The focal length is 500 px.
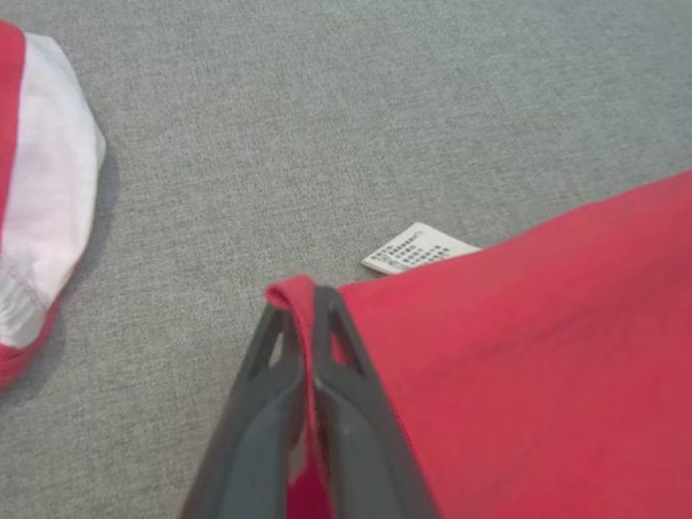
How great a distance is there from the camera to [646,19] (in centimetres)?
22.8

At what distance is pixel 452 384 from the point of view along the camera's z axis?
0.14 metres

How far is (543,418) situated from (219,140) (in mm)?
133

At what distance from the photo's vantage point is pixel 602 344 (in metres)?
0.15

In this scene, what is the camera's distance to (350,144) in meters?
0.17

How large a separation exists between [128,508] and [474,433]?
9.3cm

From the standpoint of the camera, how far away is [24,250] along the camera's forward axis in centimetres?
12.7

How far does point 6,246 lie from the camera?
0.13 meters

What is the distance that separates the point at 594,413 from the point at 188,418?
114mm

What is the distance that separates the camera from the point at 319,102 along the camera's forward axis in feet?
0.59

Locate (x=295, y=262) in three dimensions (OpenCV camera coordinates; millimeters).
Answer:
(-15, 1, 151)

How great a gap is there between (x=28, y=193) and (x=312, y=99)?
0.322 ft

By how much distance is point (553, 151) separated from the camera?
0.18m

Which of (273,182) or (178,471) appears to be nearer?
(178,471)

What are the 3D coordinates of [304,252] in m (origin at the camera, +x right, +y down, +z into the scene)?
(-0.013, -0.002, 0.153)

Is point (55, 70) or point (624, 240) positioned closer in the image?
point (55, 70)

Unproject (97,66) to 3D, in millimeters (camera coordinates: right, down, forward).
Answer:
(-92, -71, 178)

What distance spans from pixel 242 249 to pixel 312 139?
0.05 meters

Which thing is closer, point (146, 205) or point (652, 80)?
point (146, 205)

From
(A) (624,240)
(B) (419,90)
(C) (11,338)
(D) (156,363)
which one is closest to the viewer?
(C) (11,338)

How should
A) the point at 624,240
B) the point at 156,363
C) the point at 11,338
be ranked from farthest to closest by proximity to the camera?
the point at 624,240
the point at 156,363
the point at 11,338

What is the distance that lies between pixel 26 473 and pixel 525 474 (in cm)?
13.0

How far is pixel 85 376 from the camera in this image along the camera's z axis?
0.13 m
